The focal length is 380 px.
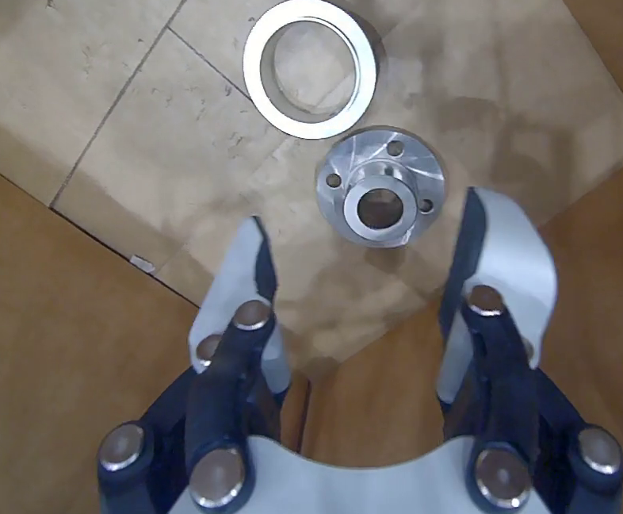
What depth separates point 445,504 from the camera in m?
0.059

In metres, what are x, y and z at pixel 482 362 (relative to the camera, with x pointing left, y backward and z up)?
(-0.032, -0.072, -0.021)

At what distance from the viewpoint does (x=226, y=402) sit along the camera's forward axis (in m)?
0.074

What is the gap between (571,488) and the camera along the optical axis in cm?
6.2

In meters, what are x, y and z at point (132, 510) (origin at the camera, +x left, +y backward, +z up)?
(0.028, -0.072, -0.041)

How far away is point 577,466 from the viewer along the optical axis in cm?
6.2

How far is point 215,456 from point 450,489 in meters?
0.036

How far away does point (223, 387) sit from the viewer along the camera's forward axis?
0.251 ft

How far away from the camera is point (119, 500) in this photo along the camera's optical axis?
0.242 ft

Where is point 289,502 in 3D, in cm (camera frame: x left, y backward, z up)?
(0.3, -6.4, -3.6)

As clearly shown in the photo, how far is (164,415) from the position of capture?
8.4 centimetres

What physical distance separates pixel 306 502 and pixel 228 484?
12 millimetres

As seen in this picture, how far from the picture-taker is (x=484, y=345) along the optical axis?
0.241ft

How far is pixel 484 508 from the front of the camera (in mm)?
57
